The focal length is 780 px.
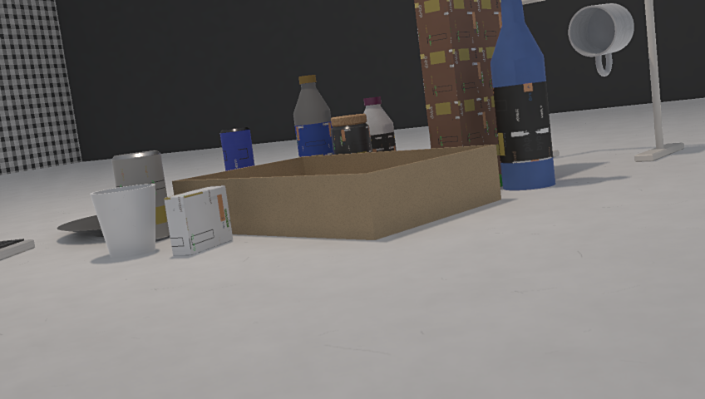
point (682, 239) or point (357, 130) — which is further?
point (357, 130)

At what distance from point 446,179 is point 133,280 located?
391mm

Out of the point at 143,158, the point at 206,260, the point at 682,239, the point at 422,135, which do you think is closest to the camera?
the point at 682,239

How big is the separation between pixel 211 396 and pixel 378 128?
942mm

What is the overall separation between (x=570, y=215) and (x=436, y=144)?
351 mm

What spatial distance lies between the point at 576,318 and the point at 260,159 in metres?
2.247

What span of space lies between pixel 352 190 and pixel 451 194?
0.155m

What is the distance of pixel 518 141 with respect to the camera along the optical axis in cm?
110.9

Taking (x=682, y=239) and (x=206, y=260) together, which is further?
(x=206, y=260)

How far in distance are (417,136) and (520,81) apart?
1.767 metres

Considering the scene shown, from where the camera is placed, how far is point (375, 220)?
2.853ft

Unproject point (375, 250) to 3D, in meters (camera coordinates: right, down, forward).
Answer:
(0.024, 0.053, 0.810)

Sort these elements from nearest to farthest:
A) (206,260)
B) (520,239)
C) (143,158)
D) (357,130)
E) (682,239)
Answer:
(682,239), (520,239), (206,260), (143,158), (357,130)

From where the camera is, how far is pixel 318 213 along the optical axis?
92.3 cm

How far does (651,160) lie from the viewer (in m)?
1.263

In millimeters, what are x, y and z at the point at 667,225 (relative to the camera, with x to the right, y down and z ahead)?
(303, 25, 752)

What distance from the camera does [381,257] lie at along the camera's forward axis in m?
0.772

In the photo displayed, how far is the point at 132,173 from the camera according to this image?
1046mm

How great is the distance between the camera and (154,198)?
38.75 inches

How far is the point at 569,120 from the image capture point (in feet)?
8.734

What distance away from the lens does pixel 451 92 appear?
45.31 inches

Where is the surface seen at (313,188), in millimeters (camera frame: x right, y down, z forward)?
(-46, -13, 922)

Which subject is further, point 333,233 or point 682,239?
point 333,233
